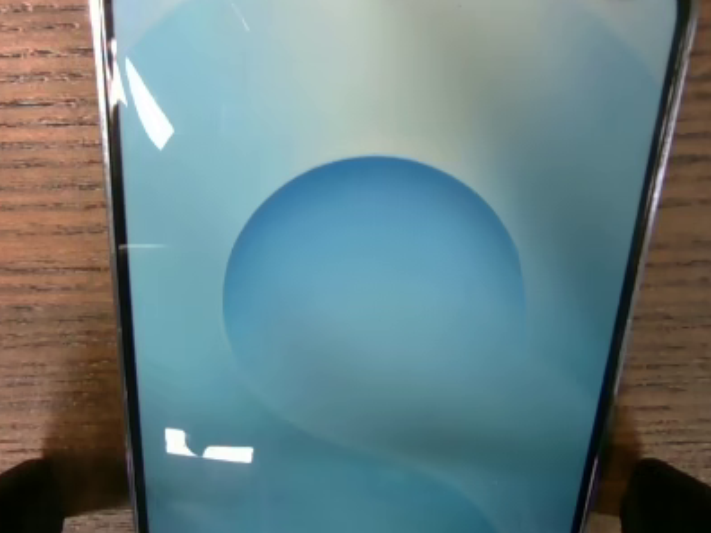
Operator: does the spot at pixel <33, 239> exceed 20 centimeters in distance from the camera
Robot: No.
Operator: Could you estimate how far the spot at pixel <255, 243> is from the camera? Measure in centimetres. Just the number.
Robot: 8.3
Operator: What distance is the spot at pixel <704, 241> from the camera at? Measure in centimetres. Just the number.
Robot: 8.6
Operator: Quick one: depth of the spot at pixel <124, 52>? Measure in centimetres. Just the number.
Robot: 7.7
